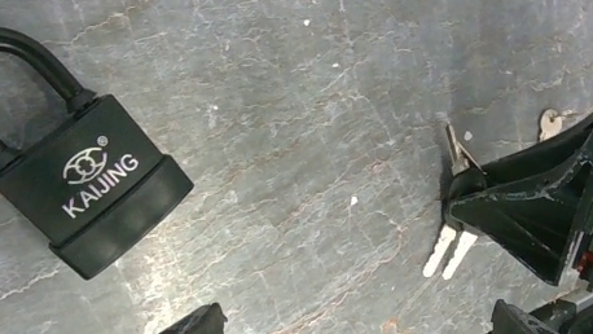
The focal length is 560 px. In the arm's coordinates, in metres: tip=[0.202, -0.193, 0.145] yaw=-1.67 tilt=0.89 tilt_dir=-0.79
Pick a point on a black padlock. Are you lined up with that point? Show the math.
Black padlock: at (100, 192)
Spot straight below the gripper: (173, 231)
Offset right in the image: about -0.036 m
Offset up in the image: about 0.025 m
Image right, in the arm's axes = (cos(yaw), sin(yaw)) = (cos(-1.67), sin(-1.67)) = (-0.099, -0.995)
Image up, in the arm's axes = (-sin(yaw), cos(yaw)) = (0.995, -0.099)
Move = offset right * image right + offset up * image up = -0.036 * (-0.099, -0.995) + 0.025 * (0.995, -0.099) = (0.028, 0.033) m
Target = tip + move = (0.202, -0.193) + (0.028, 0.033) = (0.230, -0.160) m
Distance to move = sqrt(0.028^2 + 0.033^2) = 0.043 m
Lined up (within 0.02 m)? 0.043 >= 0.02, so no
